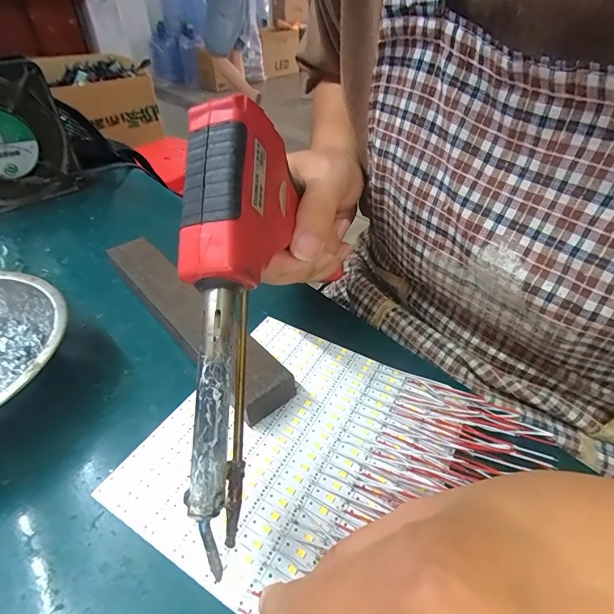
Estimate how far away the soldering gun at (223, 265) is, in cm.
16.1
